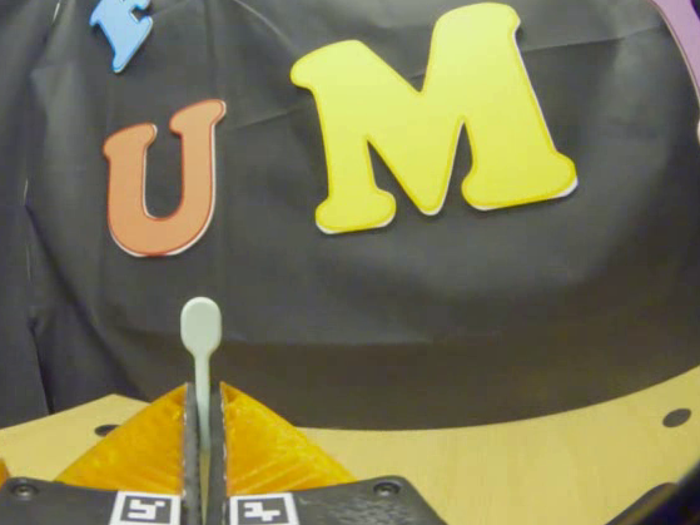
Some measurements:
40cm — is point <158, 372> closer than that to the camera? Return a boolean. false
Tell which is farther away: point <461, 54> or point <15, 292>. point <15, 292>
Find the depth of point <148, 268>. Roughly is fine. 68cm
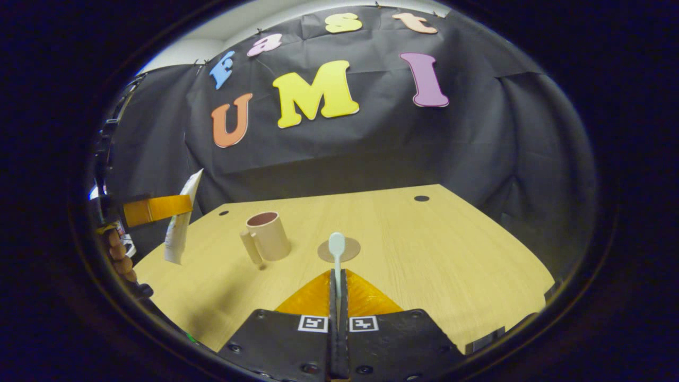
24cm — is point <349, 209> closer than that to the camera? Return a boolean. false
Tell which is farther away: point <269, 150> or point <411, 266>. point <269, 150>
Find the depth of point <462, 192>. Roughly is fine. 57cm
